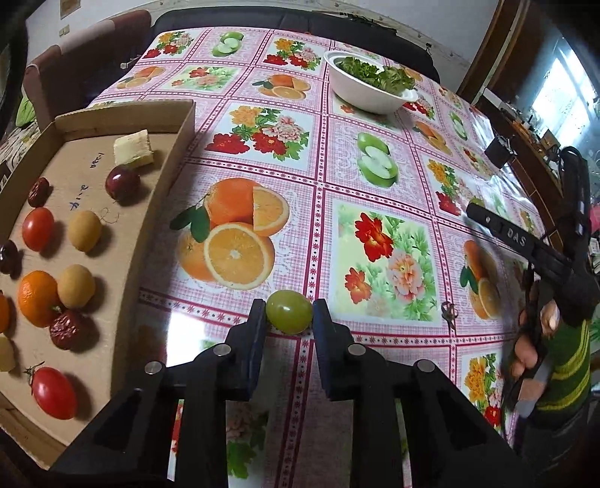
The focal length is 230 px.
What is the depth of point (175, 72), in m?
0.26
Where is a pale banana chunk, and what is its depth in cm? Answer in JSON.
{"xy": [134, 147], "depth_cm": 14.2}
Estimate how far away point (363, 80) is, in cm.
23.7
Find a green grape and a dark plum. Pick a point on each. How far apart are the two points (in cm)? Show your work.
Green grape: pixel (289, 317), depth ≈ 11.4 cm
Dark plum: pixel (122, 183), depth ≈ 13.0 cm
Offset across the image ≈ 14.4 cm
Depth offset = 13.0 − 11.4 = 1.6 cm
Total distance = √(offset across the image² + depth offset²) = √(14.4² + 1.6²) = 14.5 cm
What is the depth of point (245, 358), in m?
0.07
